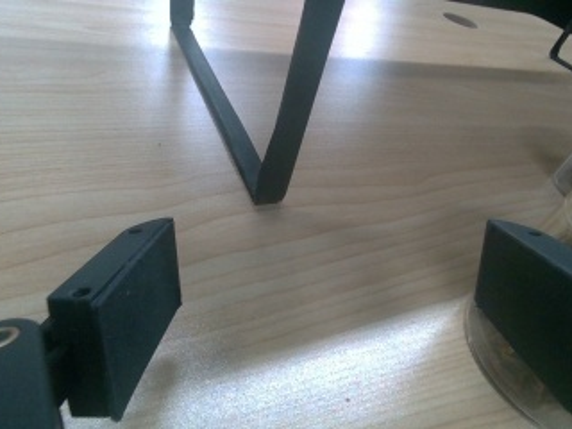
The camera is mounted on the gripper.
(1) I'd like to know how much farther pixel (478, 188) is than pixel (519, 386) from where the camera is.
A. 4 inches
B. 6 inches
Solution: A
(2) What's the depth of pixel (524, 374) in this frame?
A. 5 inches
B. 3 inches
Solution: A
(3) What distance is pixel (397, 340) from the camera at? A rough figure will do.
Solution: 5 inches.
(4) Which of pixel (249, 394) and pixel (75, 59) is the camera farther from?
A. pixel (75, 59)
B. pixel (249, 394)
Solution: A
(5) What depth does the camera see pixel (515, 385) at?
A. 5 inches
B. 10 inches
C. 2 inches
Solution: A
